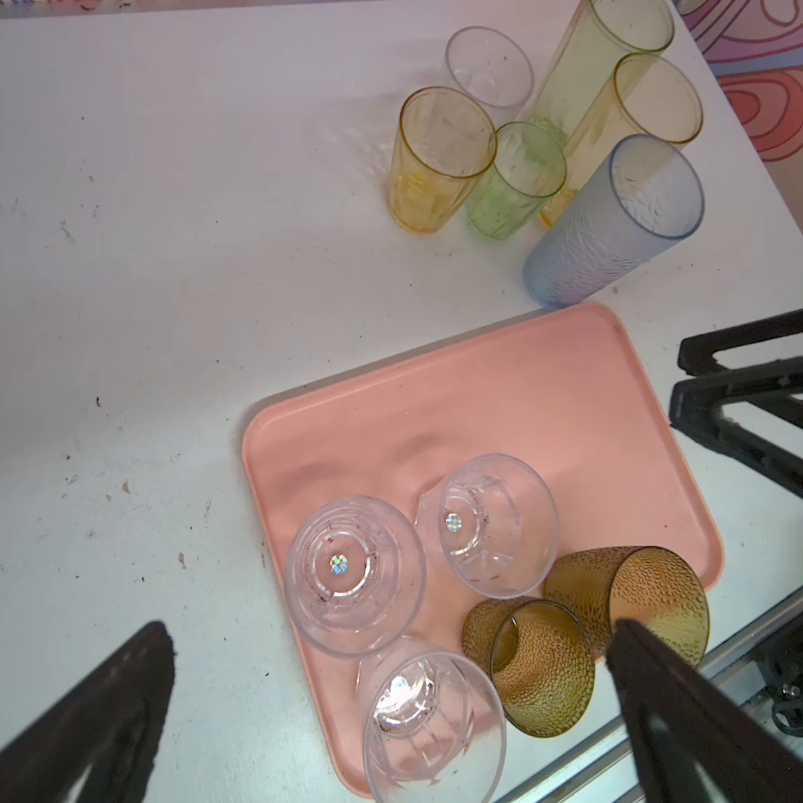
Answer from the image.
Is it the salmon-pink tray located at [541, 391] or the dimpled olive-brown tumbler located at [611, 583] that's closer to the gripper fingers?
the dimpled olive-brown tumbler
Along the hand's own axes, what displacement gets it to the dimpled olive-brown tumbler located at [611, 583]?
0.139 m right, then 0.138 m down, then 0.139 m forward
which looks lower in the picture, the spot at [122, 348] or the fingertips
the fingertips
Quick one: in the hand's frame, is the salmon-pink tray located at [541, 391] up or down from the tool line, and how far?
0.099 m down
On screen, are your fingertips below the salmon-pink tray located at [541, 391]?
yes
